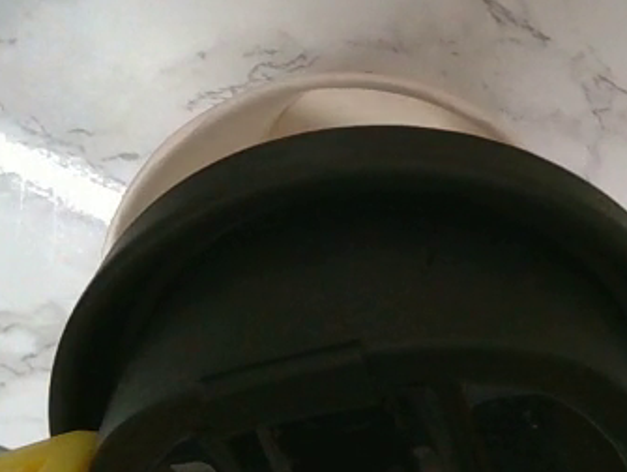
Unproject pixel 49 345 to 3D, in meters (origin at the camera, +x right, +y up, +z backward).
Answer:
(-0.090, -0.037, -0.265)

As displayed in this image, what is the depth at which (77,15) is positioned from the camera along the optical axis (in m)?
0.23

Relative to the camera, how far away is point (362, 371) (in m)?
0.07

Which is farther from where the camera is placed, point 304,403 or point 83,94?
point 83,94

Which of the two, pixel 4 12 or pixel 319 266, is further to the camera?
pixel 4 12

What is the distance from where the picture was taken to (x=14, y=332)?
0.867 ft

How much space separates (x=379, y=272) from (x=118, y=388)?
0.03 m

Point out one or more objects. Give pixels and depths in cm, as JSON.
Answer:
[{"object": "takeout coffee", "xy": [380, 302], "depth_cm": 7.2}]

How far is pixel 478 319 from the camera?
0.230ft

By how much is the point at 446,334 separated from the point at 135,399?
0.107ft

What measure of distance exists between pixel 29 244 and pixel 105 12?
82mm

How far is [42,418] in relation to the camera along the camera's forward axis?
10.83 inches

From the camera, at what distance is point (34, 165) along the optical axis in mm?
243

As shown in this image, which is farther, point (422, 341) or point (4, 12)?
point (4, 12)

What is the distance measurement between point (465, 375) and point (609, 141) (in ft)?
0.59

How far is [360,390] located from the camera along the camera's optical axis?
69mm

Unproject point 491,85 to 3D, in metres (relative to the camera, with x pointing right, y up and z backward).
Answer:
(0.055, 0.047, -0.222)

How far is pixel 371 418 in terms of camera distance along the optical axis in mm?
74
